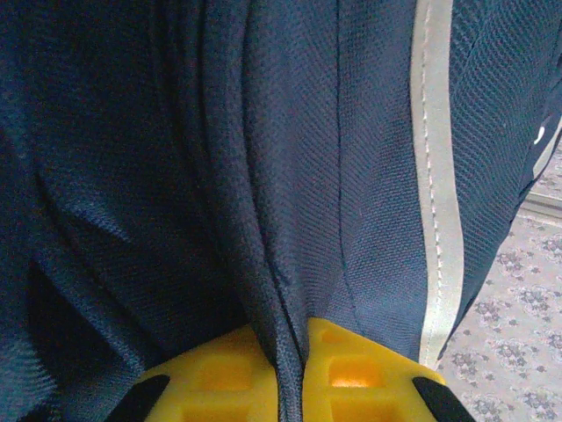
**The point at <255, 286>: less than 92 mm from camera?**
Yes.

**The point at <416, 379>: less than 20 mm from camera?**
No.

**The point at <46, 185>: less than 35 mm from camera?**
No.

**The point at <518, 296>: less than 400 mm from camera?**
No.

